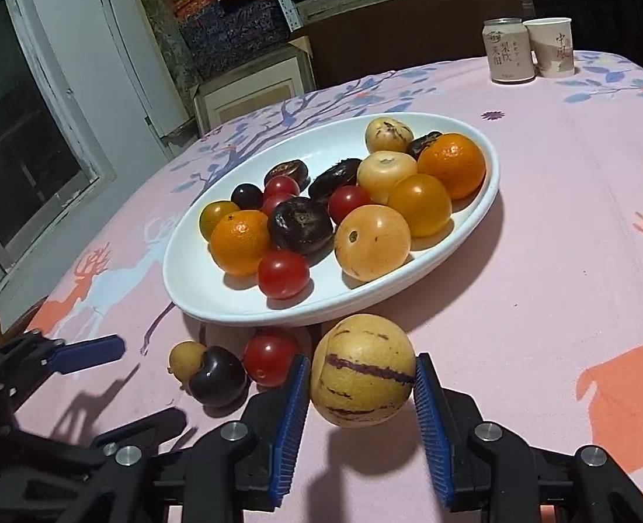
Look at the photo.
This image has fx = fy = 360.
Input: Give me the range from the camera to the point at column 635, row 416.
Output: 91 millimetres.
Input: The point at column 90, row 216: less than 700 millimetres from camera?
Output: No.
Input: How long would a straight line from the point at column 152, row 113 to the point at column 635, row 416 be?
Output: 1808 millimetres.
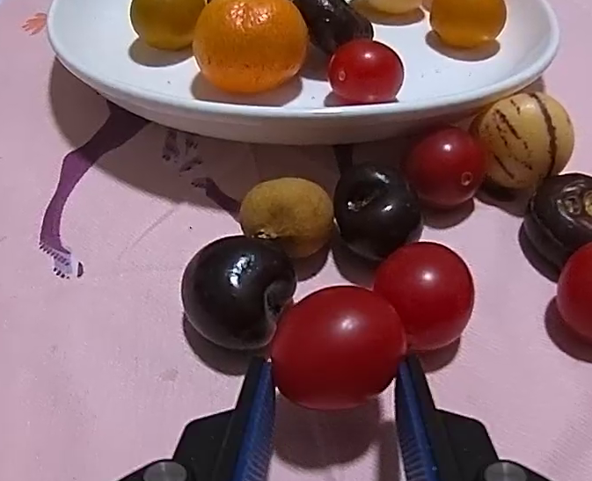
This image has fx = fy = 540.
Input: Give me the range from the camera to the point at column 144, row 236.
Output: 184 millimetres.
Input: The point at column 423, row 146: less than 70 millimetres from camera?
Output: No.
Input: How long would a straight line from the point at column 79, row 344 to the point at column 423, row 146 be?
Output: 129 millimetres.
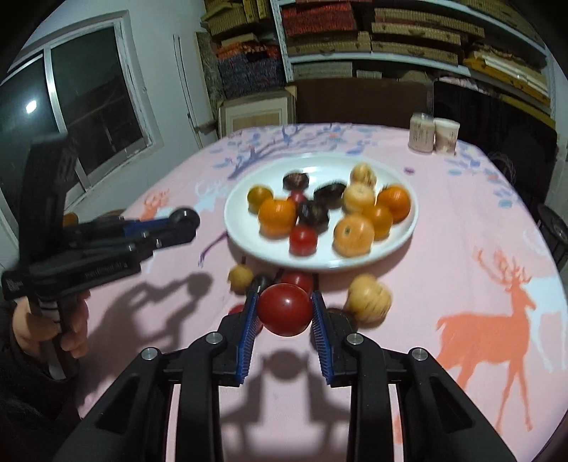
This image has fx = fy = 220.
Input: Give me the range from the camera to the point at column 436, row 131.
Output: 380 millimetres.
Input: The point at column 248, row 353: less than 100 millimetres from camera?
Output: Yes.
Input: How long would a straight line from the point at column 248, row 353 to the point at column 436, row 131 be?
Output: 573 millimetres.
